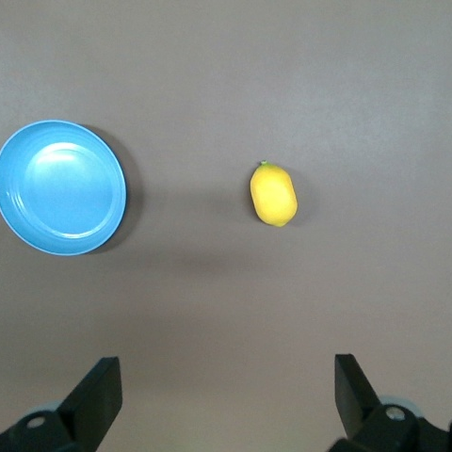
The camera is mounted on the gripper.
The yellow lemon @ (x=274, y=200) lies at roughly 47.4 cm from the camera.
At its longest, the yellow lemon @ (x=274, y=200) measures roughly 9.3 cm.
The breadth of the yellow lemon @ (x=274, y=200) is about 5.3 cm.
